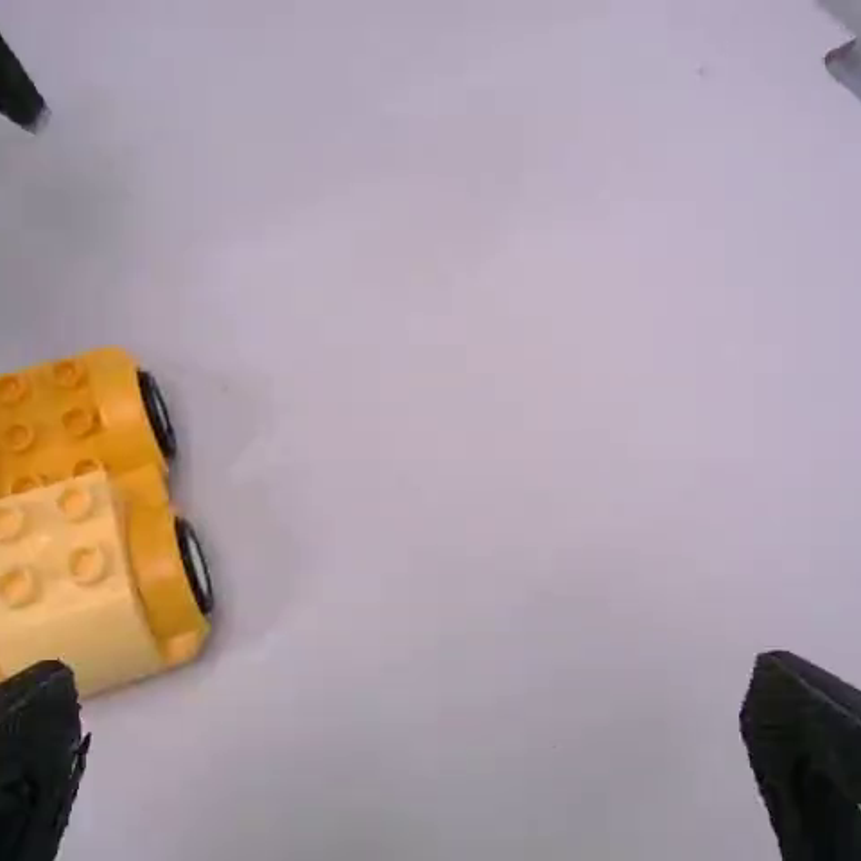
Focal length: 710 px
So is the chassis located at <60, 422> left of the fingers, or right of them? Left
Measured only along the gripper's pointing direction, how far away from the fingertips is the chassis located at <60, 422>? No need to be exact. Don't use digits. Eleven centimetres
